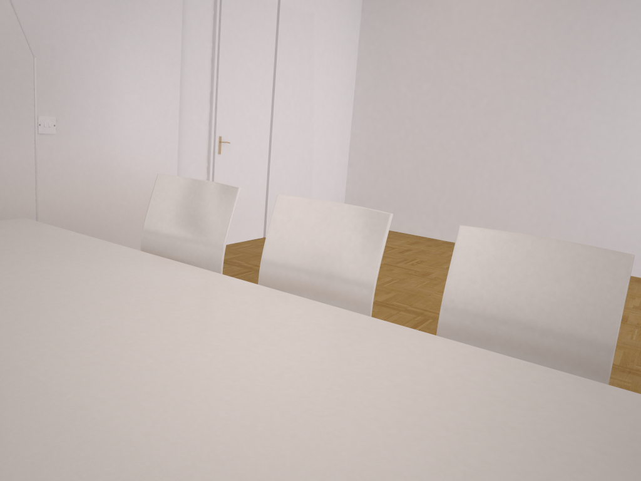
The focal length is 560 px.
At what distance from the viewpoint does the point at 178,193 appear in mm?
2359

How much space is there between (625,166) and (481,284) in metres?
4.43

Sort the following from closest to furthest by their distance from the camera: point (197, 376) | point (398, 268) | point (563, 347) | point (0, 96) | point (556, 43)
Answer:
point (197, 376)
point (563, 347)
point (0, 96)
point (398, 268)
point (556, 43)

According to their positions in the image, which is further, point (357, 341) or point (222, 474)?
point (357, 341)

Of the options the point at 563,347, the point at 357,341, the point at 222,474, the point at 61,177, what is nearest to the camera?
the point at 222,474

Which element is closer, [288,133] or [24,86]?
[24,86]

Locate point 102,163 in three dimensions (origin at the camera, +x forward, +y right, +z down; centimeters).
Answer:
(384, -151, -45)

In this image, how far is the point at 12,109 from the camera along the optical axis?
3.28 metres

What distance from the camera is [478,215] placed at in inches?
240

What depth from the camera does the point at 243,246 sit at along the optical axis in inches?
207

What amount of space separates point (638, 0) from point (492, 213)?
2370mm

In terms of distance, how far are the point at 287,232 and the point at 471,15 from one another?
482 cm

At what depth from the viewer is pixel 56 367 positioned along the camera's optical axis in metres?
1.01

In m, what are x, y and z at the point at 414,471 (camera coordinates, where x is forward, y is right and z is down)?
(0.79, 0.13, 0.34)

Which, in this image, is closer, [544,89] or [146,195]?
[146,195]

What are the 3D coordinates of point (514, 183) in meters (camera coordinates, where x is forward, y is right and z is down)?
(5.85, 2.05, -0.48)

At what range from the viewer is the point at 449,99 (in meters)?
6.14

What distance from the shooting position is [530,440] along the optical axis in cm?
89

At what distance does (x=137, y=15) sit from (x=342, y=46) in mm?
3015

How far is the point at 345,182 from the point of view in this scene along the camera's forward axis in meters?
6.97

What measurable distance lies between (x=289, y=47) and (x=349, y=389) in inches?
199

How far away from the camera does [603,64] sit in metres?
5.27

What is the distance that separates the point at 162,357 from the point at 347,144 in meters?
5.95
